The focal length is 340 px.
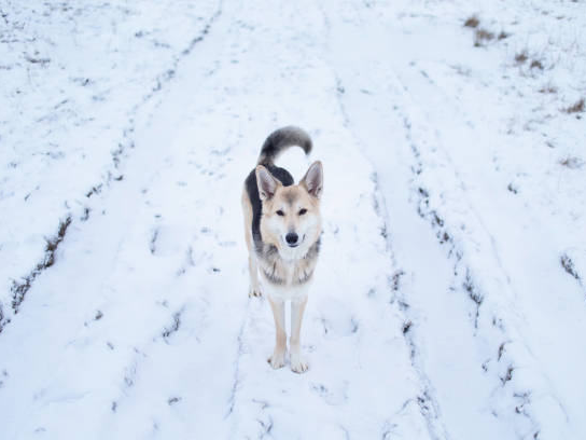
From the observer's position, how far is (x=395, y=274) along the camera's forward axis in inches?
160

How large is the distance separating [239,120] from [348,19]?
786cm

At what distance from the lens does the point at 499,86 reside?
7.70m

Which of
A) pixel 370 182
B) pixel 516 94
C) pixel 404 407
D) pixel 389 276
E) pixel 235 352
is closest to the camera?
pixel 404 407

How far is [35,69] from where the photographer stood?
8.30 m

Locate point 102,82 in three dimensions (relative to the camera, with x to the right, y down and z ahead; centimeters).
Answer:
(-460, -332, 824)

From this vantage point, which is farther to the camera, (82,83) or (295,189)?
(82,83)

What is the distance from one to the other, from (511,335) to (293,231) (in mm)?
2356

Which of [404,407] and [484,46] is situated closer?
[404,407]

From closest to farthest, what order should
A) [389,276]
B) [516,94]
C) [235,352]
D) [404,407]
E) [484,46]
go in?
[404,407] < [235,352] < [389,276] < [516,94] < [484,46]

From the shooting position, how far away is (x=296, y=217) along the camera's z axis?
2.83 metres

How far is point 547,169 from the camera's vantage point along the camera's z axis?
5.22m

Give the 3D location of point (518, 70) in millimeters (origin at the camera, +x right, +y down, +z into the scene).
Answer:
(5584, -3688, 8155)

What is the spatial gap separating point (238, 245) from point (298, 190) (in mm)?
1925

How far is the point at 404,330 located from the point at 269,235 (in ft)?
5.85

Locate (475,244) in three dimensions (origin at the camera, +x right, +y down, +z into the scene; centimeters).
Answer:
(232, 31, 421)

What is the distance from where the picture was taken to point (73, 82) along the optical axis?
8068mm

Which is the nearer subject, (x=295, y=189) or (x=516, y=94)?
(x=295, y=189)

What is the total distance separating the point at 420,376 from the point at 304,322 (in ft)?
4.14

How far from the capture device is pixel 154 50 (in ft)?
32.8

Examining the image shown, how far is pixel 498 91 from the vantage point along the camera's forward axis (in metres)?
7.55

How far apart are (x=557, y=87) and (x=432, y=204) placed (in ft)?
16.5

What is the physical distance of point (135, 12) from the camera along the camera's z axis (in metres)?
12.3
